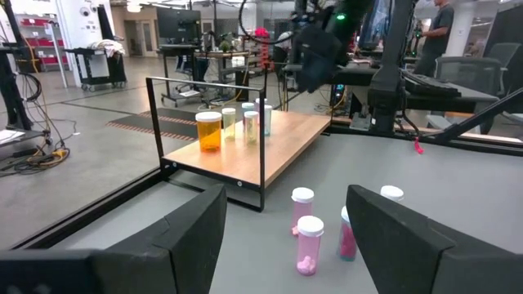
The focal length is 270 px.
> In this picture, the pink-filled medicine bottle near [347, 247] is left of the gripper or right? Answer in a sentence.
From the hand's current position, the pink-filled medicine bottle near [347, 247] is to the right.
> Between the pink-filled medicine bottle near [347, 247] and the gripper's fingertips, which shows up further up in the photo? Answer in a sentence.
The gripper's fingertips are further up in the photo.
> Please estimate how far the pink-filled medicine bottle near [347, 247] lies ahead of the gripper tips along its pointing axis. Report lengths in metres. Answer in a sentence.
Depth-wise, along the approach, the pink-filled medicine bottle near [347, 247] lies in front of the fingers by 0.163 metres.
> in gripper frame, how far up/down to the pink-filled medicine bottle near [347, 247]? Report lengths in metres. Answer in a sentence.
The up/down move of the end effector in its own frame that lines it up with the pink-filled medicine bottle near [347, 247] is 0.165 metres down.
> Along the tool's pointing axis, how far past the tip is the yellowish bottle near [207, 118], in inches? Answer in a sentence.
The yellowish bottle near [207, 118] lies ahead of the gripper tips, along the gripper axis, by 14.2 inches.
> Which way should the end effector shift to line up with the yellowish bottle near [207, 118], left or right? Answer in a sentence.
The yellowish bottle near [207, 118] lies to the gripper's left.
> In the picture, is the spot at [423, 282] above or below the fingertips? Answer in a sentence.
In the picture, the spot at [423, 282] is below the fingertips.
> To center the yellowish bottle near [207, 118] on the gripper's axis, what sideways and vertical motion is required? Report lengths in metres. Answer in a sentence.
To line the gripper up with the yellowish bottle near [207, 118] in its own frame, it should move 0.110 metres left and 0.053 metres down.
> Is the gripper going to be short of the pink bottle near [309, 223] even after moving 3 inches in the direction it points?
yes
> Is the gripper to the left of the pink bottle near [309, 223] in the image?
yes
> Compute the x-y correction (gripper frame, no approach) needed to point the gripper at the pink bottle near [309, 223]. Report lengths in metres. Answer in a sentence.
Aligning the claw with the pink bottle near [309, 223] in the gripper's own frame takes 0.038 metres right and 0.115 metres down.
